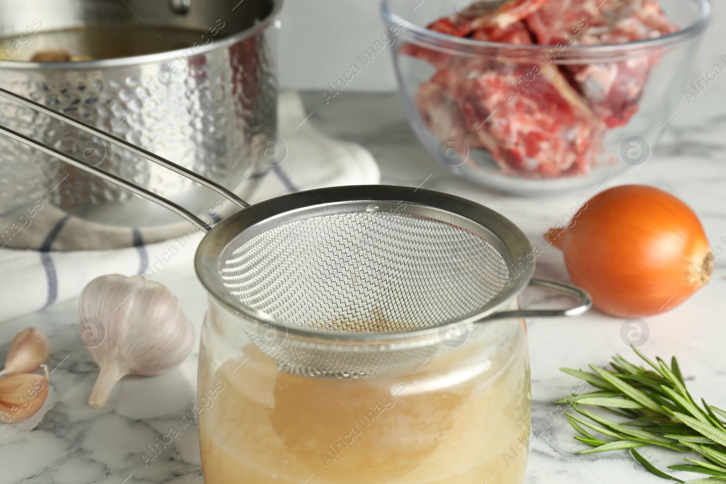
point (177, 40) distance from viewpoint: 68 cm
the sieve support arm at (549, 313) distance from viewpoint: 37 cm
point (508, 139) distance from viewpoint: 62 cm
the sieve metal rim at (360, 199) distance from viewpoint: 45 cm
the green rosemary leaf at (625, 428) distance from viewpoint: 45 cm
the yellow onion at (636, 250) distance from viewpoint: 52 cm
